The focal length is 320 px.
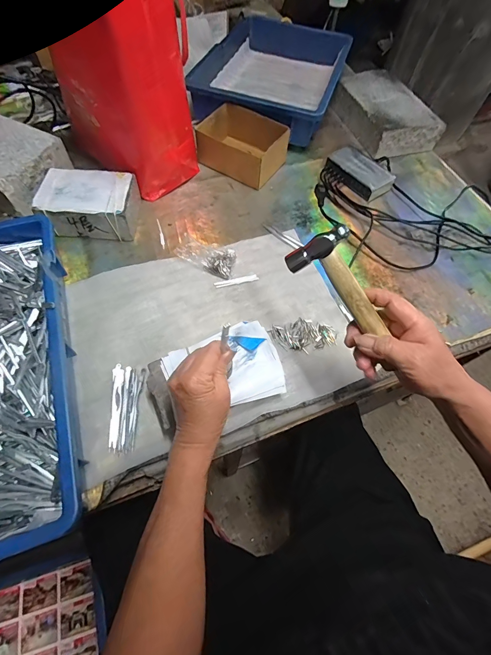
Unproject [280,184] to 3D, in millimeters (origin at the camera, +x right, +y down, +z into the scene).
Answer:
(69, -282, 636)

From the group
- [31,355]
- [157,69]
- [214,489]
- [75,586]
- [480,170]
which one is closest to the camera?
[31,355]

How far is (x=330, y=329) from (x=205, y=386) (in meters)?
0.251

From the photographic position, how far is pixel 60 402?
35.3 centimetres

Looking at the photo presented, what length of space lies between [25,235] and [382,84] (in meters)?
0.785

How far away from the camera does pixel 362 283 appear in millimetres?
541

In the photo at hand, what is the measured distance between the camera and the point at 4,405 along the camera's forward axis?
0.364 m

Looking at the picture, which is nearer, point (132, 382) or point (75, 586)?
point (132, 382)

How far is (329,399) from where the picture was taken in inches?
17.28

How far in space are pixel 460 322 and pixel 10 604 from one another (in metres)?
0.850

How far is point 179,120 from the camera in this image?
0.525 m

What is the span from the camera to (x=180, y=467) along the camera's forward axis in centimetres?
30.9

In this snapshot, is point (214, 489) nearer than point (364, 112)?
No

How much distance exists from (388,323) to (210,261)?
306 mm

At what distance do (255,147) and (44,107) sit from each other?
1.555 feet

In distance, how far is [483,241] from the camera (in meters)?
0.577

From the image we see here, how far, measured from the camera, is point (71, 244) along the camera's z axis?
541mm

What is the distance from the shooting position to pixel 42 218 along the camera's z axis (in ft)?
1.534

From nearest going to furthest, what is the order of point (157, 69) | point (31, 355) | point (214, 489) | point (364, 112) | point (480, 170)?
point (31, 355)
point (157, 69)
point (364, 112)
point (214, 489)
point (480, 170)

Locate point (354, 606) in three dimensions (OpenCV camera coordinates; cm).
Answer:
(8.2, 20.8, 24.1)

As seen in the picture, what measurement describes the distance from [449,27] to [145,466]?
169.6 centimetres

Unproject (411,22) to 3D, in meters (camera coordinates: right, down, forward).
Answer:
(0.613, -1.124, 1.192)

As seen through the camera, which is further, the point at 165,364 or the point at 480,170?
the point at 480,170
